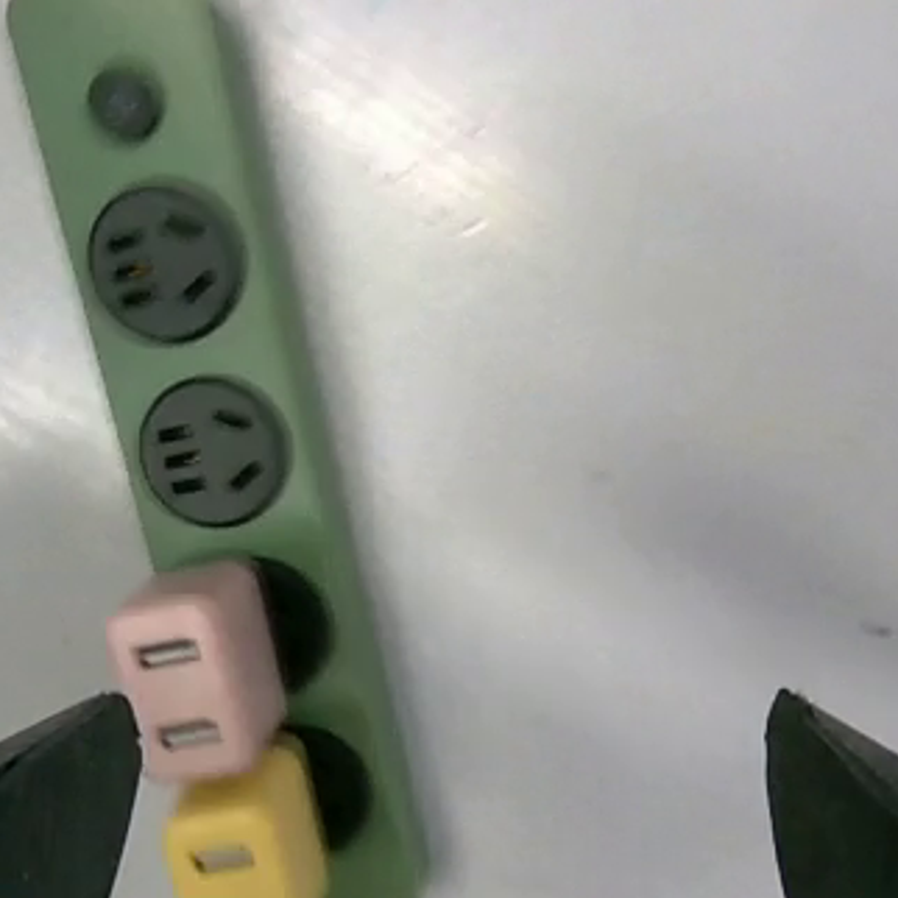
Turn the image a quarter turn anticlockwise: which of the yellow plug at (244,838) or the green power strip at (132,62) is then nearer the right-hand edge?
the yellow plug

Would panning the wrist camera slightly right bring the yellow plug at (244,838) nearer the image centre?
no

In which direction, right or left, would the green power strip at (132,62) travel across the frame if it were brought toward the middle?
right

